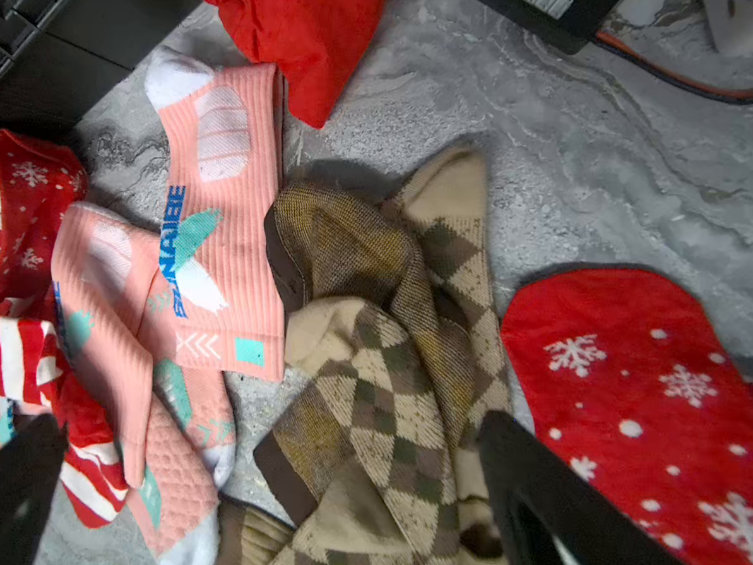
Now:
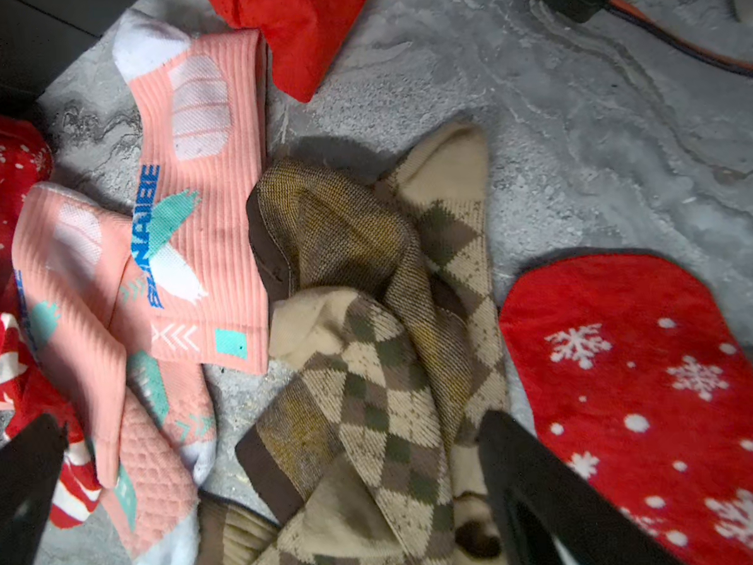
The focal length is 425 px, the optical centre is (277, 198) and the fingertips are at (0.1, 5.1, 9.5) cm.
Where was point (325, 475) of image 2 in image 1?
[337, 477]
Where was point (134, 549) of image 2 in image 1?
[158, 547]
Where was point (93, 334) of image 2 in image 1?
[123, 342]
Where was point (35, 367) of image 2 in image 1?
[69, 372]
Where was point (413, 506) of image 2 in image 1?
[419, 506]
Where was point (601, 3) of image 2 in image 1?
[588, 37]
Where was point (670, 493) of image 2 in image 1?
[665, 496]
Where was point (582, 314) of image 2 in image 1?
[579, 325]
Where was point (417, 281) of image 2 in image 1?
[420, 293]
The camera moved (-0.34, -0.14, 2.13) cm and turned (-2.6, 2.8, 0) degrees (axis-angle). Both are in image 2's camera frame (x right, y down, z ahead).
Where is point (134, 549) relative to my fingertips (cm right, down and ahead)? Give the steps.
In image 1: (158, 547)
Lens distortion: small
Corrected for the turn = (158, 547) rotated by (2.6, -2.8, 0) degrees = (140, 521)
Disparity in y = 521 - 549 = -28 px
Pixels from centre = 521 - 198 = 323 px
Depth = (focal length × move down - pixels from centre × move ahead) / disparity = (425 × (-0.14) - 323 × 2.13) / (-28) = (-59.5 - 687.99) / (-28) = -747.49 / (-28) = 26.7 cm
Right of the camera ≈ -9.0 cm
Down from the camera ≈ 20.6 cm
From the fingertips = (right, down, depth) - fingertips = (-9.0, 20.6, 26.7) - (0.1, 5.1, 9.5) = (-9.1, 15.5, 17.2) cm
If I closed now, would that point be between the fingertips? no
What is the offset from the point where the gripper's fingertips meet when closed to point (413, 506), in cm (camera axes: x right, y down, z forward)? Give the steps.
In image 1: (419, 506)
Lens distortion: small
Corrected for the turn = (419, 506) rotated by (2.6, -2.8, 0) degrees = (392, 473)
Disparity in y = 473 - 506 = -33 px
Pixels from centre = 473 - 198 = 275 px
Depth = (focal length × move down - pixels from centre × move ahead) / disparity = (425 × (-0.14) - 275 × 2.13) / (-33) = (-59.5 - 585.75) / (-33) = -645.25 / (-33) = 19.6 cm
Right of the camera ≈ 6.3 cm
Down from the camera ≈ 13.3 cm
From the fingertips = (right, down, depth) - fingertips = (6.3, 13.3, 19.6) - (0.1, 5.1, 9.5) = (6.2, 8.2, 10.1) cm
If I closed now, would that point be between the fingertips? no
